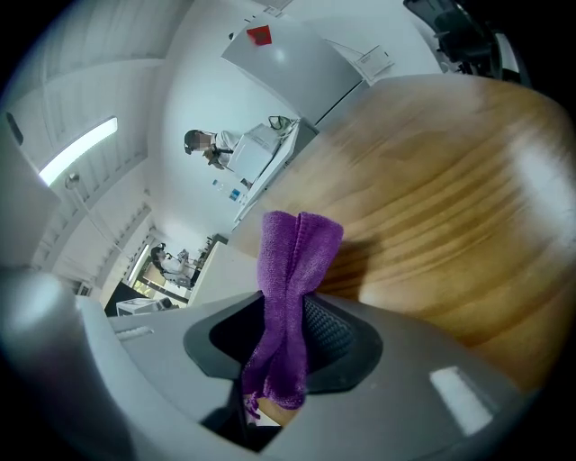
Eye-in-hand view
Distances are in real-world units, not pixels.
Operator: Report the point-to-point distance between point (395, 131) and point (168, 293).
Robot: ~511 centimetres
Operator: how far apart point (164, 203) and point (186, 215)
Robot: ~67 centimetres
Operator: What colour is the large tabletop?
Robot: The tabletop is a brown wood colour.
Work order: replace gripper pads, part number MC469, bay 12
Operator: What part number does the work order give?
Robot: MC469
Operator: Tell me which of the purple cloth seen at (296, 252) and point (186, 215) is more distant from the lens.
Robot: point (186, 215)
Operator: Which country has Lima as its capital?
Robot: Peru
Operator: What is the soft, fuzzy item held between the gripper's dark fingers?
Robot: It is a piece of cloth, like a small towel.
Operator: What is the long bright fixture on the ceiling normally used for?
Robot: Lighting the room
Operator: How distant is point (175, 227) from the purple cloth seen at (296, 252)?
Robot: ~438 centimetres
